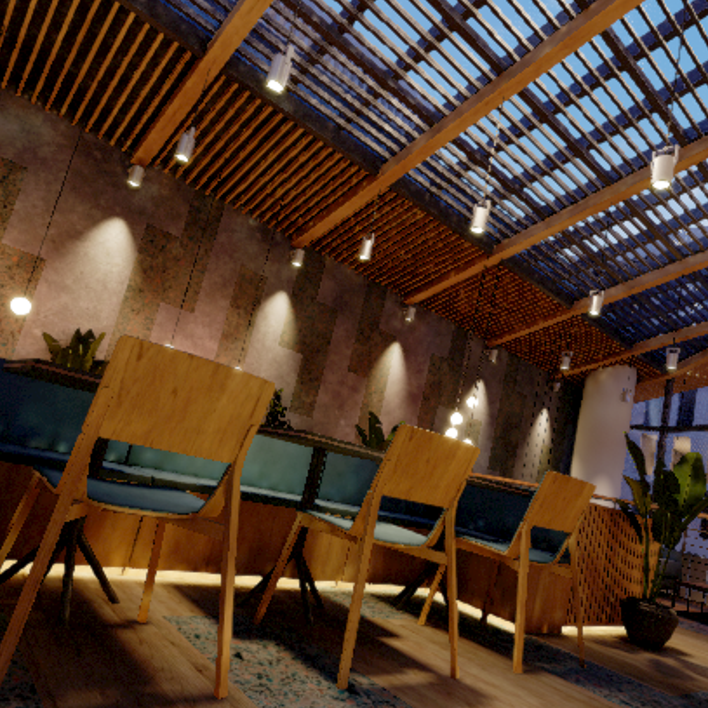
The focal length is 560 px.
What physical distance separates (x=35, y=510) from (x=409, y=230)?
25.4 feet

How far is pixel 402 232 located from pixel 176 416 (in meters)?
8.21

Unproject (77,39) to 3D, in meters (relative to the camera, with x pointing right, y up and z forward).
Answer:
(-3.03, 3.45, 6.37)

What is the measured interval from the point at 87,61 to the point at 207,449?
6758 mm

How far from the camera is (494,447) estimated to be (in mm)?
12739

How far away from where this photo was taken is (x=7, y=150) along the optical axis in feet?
23.0

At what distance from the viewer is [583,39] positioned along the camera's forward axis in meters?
5.97

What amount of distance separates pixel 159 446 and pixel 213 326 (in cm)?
731

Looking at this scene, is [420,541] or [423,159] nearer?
[420,541]

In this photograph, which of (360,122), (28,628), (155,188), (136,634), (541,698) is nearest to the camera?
(28,628)

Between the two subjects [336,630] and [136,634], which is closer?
[136,634]

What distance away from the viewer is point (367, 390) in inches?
410

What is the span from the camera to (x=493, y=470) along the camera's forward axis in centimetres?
1268

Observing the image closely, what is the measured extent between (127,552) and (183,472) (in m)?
0.63

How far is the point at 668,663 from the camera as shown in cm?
304

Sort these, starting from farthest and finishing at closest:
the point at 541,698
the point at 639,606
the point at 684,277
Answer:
the point at 684,277 > the point at 639,606 > the point at 541,698

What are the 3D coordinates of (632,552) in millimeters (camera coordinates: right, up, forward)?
(1962, -1400, 3806)

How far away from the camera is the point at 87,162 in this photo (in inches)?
298

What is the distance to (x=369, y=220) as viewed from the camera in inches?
353

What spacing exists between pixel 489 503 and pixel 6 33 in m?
7.28

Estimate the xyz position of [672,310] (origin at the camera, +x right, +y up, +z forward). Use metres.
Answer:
(6.59, 0.88, 11.35)

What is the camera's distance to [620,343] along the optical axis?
40.9 ft

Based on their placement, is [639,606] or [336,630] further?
[639,606]
